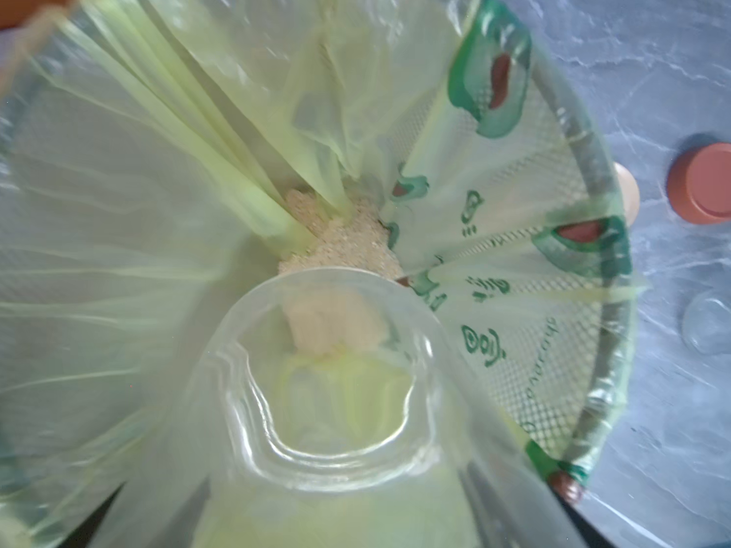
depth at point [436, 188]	204 mm.
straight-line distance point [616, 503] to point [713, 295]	250 mm.
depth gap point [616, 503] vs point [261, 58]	275 mm.
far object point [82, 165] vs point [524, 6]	Point [524, 6].
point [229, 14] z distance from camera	120 mm.
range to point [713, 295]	419 mm.
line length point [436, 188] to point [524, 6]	333 mm.
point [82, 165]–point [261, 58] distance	84 mm.
